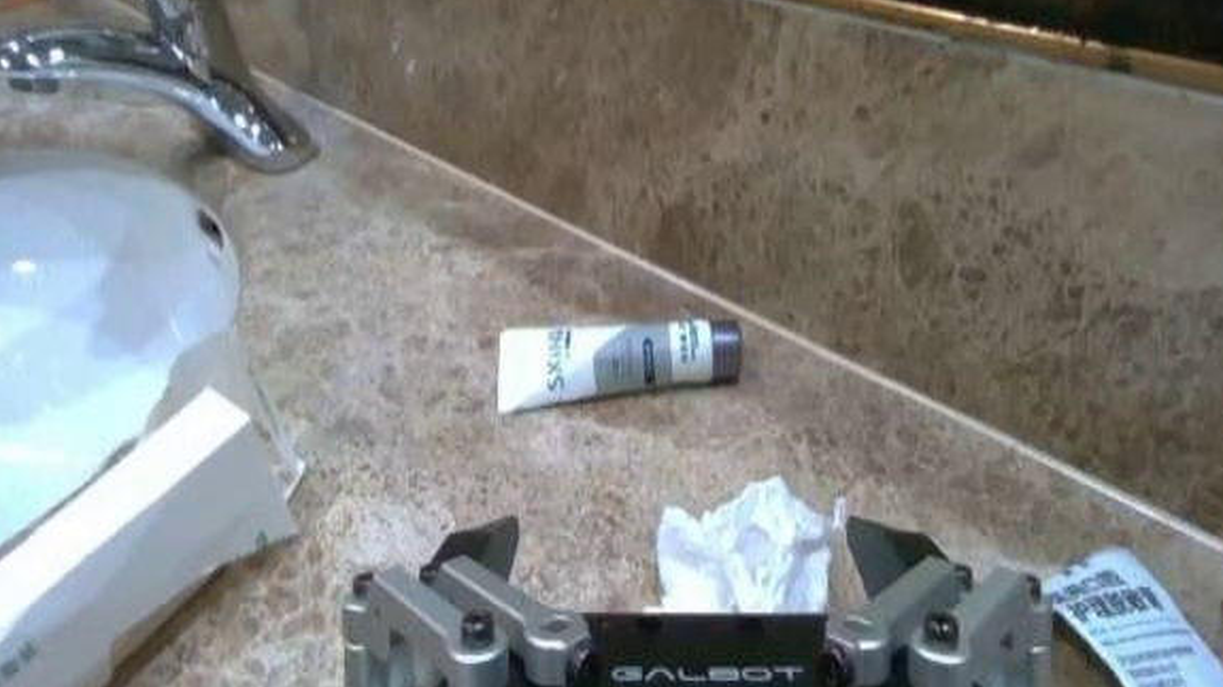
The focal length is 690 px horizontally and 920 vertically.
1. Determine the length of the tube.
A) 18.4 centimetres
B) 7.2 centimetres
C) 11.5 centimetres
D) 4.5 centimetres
C) 11.5 centimetres
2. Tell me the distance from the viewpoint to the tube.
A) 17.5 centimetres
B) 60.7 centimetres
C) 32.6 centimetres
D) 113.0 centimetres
C) 32.6 centimetres
